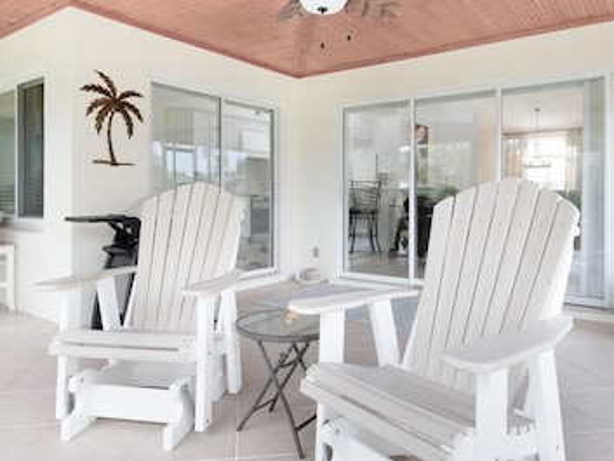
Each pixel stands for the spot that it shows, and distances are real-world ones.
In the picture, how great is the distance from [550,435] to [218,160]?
413 centimetres

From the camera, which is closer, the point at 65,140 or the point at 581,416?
the point at 581,416

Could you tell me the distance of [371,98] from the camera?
533 centimetres

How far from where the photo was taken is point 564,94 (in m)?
4.25

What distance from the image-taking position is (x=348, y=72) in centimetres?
550

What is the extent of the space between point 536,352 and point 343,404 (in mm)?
577

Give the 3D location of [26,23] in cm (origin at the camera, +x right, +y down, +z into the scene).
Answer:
(-231, -171, 401)

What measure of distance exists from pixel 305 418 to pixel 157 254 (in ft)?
3.70

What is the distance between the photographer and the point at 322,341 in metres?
1.72

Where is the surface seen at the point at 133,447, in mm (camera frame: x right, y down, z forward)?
(-698, 870, 1969)

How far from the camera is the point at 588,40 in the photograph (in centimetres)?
404

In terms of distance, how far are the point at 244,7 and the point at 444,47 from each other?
2040 mm

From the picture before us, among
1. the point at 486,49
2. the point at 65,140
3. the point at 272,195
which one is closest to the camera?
the point at 65,140

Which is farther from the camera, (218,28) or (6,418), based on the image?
(218,28)

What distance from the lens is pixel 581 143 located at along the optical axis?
418 cm

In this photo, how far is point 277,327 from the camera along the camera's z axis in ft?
6.86

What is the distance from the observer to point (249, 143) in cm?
538

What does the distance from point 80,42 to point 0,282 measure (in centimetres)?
236

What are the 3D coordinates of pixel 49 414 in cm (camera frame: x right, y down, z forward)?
(-118, 84, 225)

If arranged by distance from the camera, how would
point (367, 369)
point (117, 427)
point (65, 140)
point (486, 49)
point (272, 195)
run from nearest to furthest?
1. point (367, 369)
2. point (117, 427)
3. point (65, 140)
4. point (486, 49)
5. point (272, 195)

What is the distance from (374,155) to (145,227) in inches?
132

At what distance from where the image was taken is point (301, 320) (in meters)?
2.20

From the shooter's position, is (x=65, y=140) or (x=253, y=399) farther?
(x=65, y=140)
